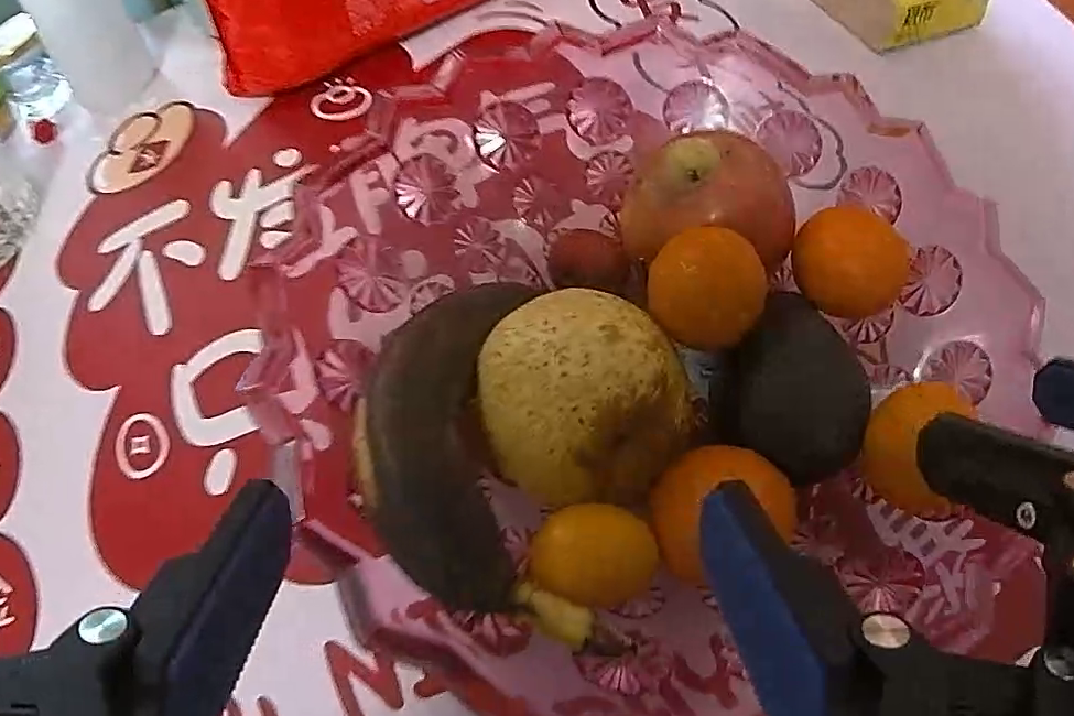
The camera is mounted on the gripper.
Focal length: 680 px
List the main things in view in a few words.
Banana, pear, apple, oranges, dark oval fruit, pink clear tray, red fabric item, gripper jaws
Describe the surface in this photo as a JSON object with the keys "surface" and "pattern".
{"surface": "white tabletop", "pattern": "red shapes with white Chinese characters"}
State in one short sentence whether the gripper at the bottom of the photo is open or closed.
The gripper is open.
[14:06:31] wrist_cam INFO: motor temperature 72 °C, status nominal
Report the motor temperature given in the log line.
The motor temperature is 72 °C.
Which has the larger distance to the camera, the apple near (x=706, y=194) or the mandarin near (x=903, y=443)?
apple
